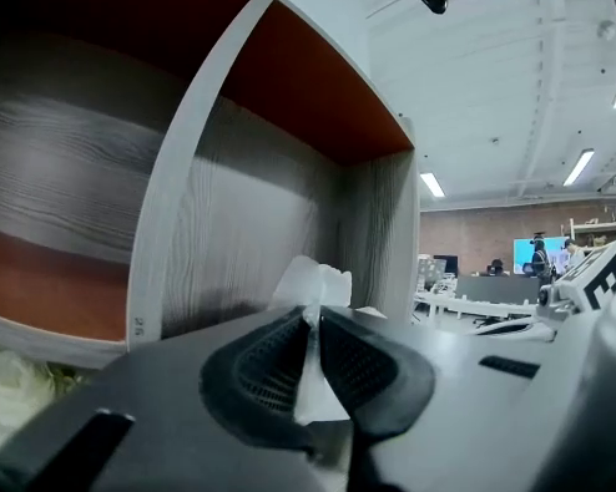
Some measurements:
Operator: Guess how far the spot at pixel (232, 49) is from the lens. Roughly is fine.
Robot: 0.05m
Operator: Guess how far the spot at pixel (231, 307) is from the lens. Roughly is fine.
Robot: 0.20m
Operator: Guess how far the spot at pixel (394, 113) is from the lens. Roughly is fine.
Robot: 0.17m
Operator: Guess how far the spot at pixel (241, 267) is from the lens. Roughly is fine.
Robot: 0.20m
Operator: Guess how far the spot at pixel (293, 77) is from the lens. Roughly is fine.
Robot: 0.14m
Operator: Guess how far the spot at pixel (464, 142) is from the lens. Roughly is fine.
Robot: 1.99m
